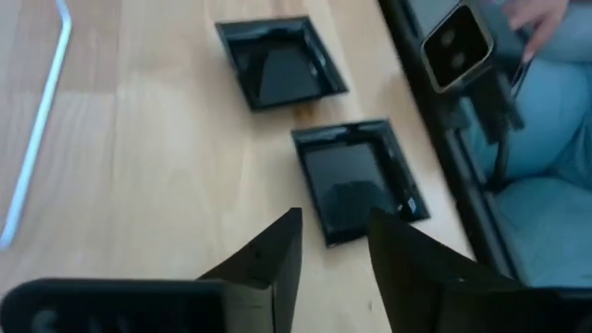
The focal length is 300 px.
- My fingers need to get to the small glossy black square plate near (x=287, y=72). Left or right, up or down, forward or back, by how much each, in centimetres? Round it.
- left by 2 centimetres, then up by 5 centimetres, then forward by 10 centimetres
